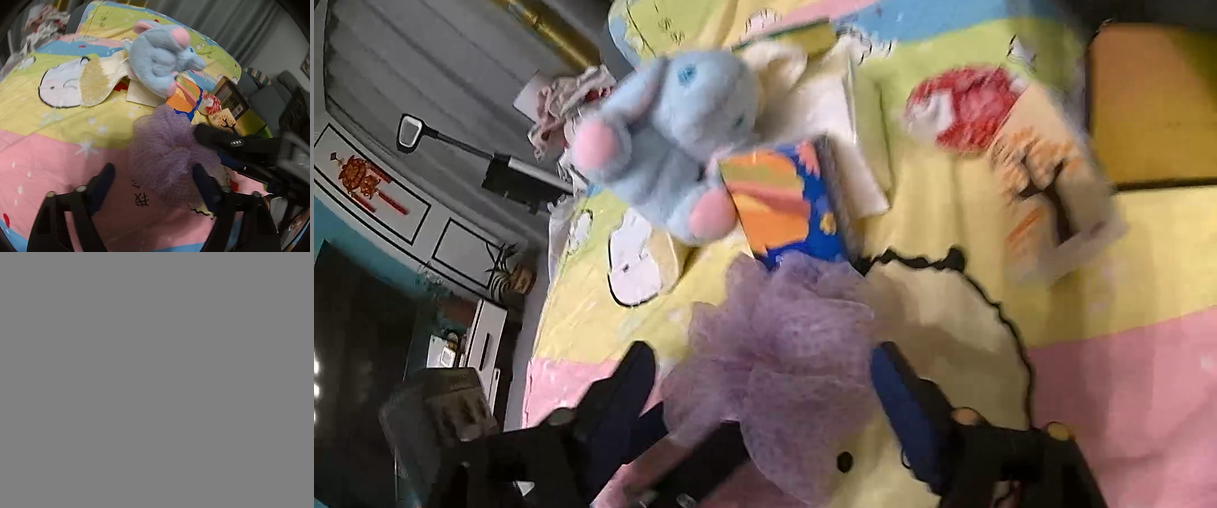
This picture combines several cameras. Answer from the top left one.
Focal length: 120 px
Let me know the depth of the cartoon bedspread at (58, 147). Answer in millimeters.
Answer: 101
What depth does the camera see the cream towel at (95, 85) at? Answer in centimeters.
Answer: 16.0
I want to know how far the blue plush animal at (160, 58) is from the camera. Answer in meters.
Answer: 0.106
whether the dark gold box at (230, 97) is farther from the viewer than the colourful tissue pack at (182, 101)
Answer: Yes.
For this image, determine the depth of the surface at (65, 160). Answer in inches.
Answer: 3.9
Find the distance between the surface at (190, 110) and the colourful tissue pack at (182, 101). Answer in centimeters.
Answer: 2.0
